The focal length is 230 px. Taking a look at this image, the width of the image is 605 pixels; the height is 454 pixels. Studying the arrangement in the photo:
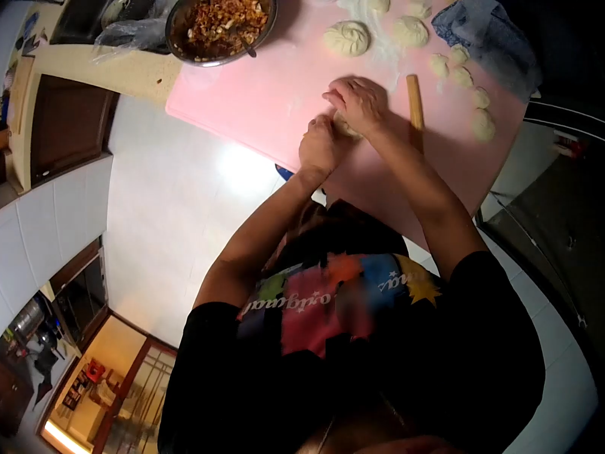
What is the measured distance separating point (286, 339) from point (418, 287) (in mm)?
136

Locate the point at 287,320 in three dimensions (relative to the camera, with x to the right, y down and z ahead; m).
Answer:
(-0.013, 0.090, 0.211)

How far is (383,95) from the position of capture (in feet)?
1.338

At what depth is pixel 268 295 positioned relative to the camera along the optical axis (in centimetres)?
24.5

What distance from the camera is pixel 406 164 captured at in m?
0.348

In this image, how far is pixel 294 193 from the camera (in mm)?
352

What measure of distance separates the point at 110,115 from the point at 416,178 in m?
1.753

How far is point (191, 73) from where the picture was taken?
386mm

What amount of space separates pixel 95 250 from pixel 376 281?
247.2 centimetres

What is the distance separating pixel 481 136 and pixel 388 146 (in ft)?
1.187

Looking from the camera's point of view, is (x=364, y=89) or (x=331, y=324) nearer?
(x=331, y=324)

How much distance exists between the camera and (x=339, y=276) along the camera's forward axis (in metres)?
0.251

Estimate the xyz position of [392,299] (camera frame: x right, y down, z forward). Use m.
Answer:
(0.087, 0.069, 0.205)

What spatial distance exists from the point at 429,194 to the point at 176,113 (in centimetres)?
52.6

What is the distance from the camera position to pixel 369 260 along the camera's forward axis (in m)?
0.264

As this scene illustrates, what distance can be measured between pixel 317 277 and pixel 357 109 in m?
0.300

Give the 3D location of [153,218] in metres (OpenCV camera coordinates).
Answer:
(-1.055, -0.062, 1.419)

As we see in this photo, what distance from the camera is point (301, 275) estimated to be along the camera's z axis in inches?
10.26

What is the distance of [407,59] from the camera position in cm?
36.8
